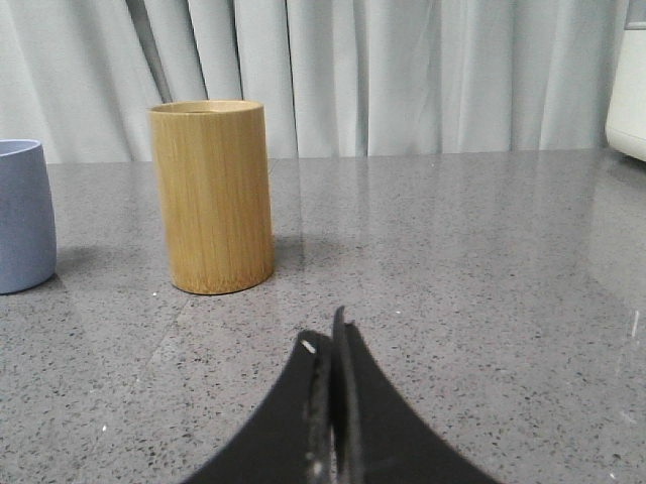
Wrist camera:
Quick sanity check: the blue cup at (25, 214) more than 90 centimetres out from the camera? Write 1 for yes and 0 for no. 0
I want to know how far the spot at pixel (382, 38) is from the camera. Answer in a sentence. In camera coordinates, the spot at pixel (382, 38) has a depth of 69.7 centimetres.
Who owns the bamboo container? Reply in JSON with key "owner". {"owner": "can't tell from the photo"}
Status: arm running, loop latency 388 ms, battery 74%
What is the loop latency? It's 388 ms.
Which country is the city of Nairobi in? Nairobi is in Kenya.
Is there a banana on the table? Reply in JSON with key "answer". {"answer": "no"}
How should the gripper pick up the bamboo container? Grip it gently around its sides and keep it upright while lifting.
